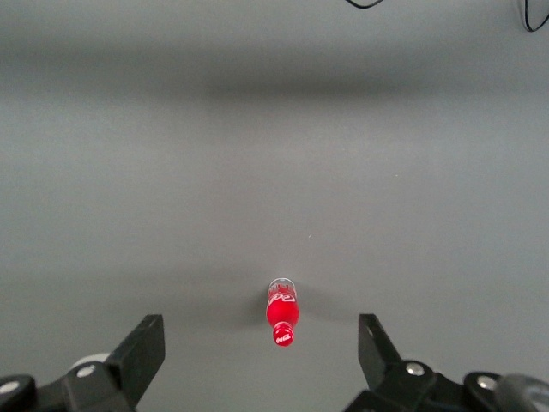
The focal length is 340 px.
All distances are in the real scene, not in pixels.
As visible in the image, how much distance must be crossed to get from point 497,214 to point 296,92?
43.0 cm

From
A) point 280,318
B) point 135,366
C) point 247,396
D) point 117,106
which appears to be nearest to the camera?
point 135,366

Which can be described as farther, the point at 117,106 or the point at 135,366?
the point at 117,106

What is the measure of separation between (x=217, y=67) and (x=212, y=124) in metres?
0.098

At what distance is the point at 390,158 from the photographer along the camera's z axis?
0.617 metres

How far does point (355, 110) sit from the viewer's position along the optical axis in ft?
2.001

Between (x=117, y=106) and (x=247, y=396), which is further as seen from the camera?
(x=247, y=396)

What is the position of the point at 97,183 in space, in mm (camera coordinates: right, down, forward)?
(-331, -37, 621)

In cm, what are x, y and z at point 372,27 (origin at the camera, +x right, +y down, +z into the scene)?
(16.1, -30.5, 59.2)

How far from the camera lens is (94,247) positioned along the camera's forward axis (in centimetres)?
63.3

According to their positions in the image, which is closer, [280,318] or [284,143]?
[280,318]

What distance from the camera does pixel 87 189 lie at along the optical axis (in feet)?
2.040

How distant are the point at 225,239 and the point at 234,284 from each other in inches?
3.40

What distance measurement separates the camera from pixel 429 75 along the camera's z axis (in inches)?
23.70

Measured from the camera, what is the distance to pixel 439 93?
1.986 feet

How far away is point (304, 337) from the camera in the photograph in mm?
650

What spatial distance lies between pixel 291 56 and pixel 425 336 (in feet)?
1.902

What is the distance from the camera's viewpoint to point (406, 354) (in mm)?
691

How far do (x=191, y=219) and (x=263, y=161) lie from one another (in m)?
0.170

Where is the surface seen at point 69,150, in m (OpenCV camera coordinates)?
(-0.377, -0.095, 0.614)

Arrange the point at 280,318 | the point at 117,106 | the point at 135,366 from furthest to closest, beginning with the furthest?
the point at 117,106
the point at 280,318
the point at 135,366

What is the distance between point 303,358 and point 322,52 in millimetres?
566

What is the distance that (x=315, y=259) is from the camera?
637mm
